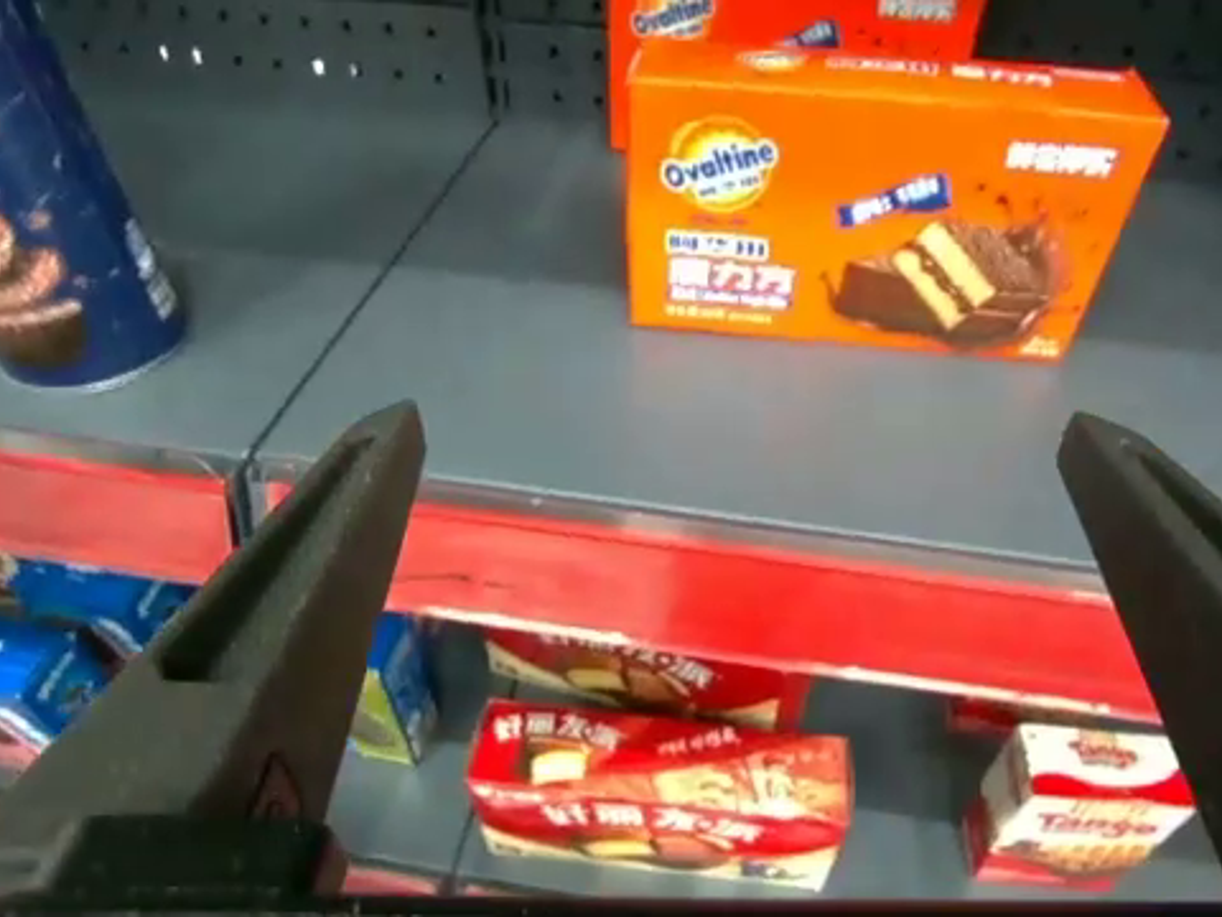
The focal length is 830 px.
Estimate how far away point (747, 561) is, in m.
0.257
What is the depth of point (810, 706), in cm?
62.8
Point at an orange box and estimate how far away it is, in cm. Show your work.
Position in the image: (882, 199)
Edge pixels: (628, 186), (1126, 218)
Size in pixels = sqrt((1126 - 628)^2 + (218 - 186)^2) = 499 px
Real size: about 16.6 cm
Depth = focal length * real size / size in pixels = 830 * 16.6 / 499 = 27.6 cm
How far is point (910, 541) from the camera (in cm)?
25.6
